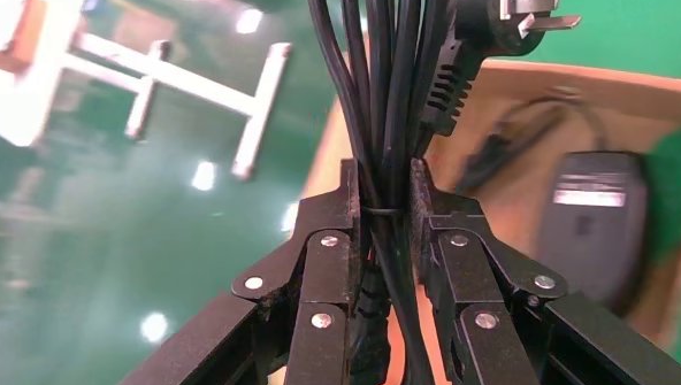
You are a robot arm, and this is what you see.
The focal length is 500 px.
Query: Distance of the spot at pixel (548, 166) from the lens? I need it in centimetres.
Result: 32.5
Query: Is it more than 20cm from the camera to the spot at pixel (530, 112)? Return a boolean.
Result: True
Query: I want the depth gap: how far behind the spot at pixel (254, 294) is the spot at pixel (380, 28)? I need it in centimetres.
Result: 3.7
